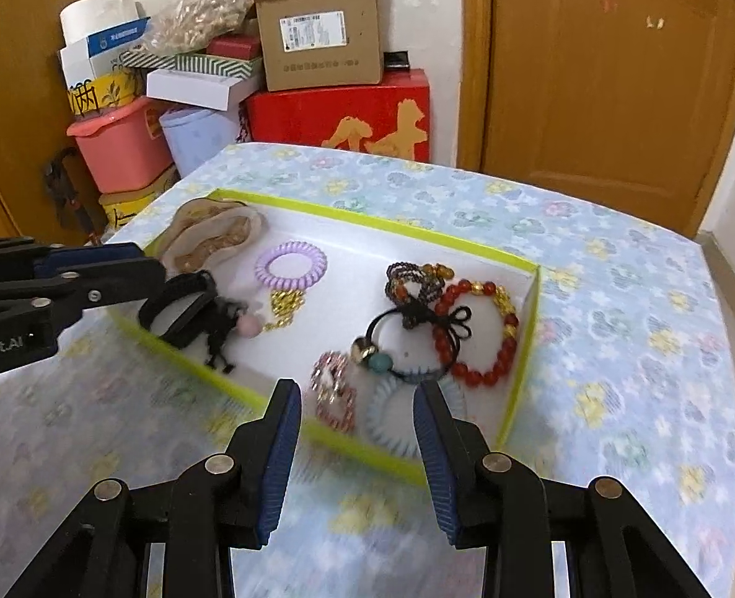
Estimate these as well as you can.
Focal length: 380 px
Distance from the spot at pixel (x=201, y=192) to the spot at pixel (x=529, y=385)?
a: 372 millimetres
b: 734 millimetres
a

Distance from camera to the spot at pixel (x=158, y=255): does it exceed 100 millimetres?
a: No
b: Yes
b

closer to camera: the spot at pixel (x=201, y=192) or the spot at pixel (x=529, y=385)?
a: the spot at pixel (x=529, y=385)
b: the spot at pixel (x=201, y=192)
a

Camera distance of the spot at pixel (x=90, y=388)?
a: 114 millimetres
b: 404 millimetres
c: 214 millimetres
c

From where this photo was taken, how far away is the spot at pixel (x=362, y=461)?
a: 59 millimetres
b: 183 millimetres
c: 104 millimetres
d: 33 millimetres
b

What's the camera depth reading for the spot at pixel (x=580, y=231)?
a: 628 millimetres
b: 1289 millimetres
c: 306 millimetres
c

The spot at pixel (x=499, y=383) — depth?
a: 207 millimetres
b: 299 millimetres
a

